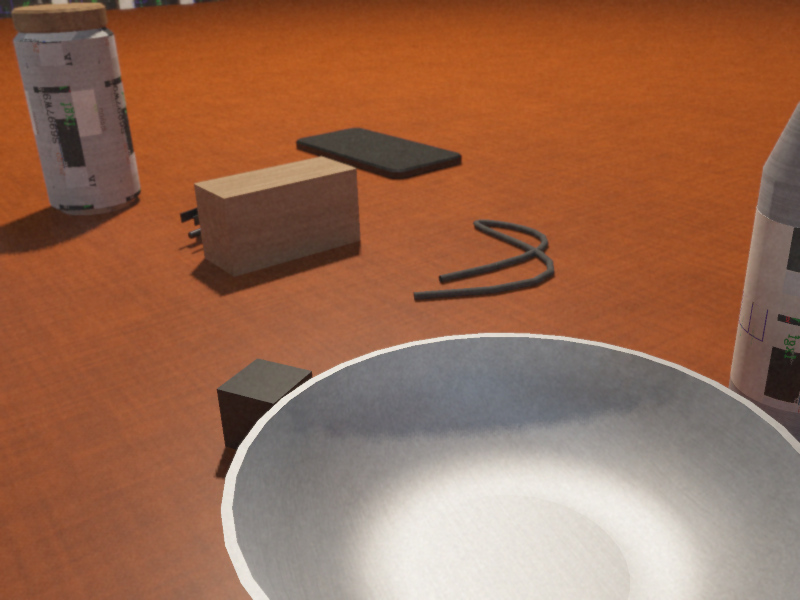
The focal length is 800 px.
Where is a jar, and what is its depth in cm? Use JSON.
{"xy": [77, 106], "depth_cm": 55.9}
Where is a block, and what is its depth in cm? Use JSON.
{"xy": [277, 214], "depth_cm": 48.2}
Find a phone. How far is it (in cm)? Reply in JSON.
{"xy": [379, 152], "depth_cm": 70.4}
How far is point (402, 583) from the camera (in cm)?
24.1
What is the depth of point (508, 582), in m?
0.240
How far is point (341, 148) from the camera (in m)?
0.722
